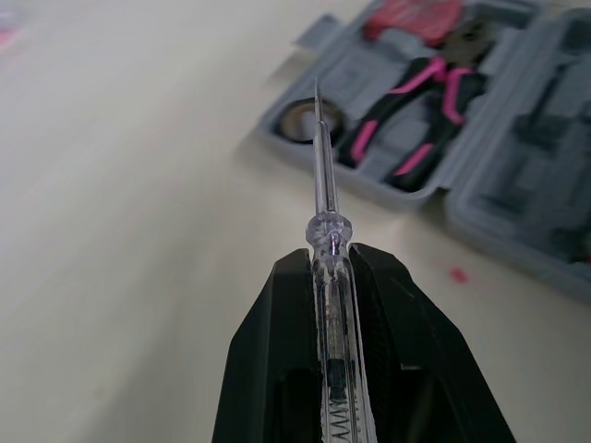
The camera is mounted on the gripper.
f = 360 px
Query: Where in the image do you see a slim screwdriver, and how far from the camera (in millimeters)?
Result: (320, 185), 114 mm
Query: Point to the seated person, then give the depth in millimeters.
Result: seated person not found
